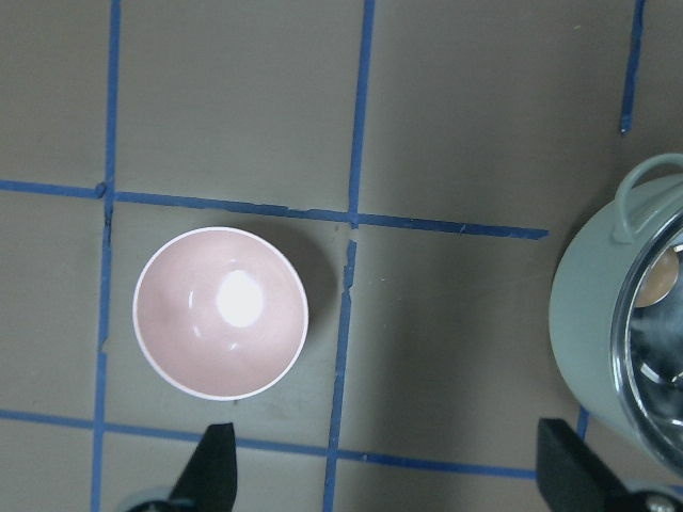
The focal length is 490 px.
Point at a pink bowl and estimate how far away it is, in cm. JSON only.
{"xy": [221, 306], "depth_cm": 47.5}
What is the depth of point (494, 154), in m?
0.459
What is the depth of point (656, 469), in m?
0.474
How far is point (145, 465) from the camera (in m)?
0.502
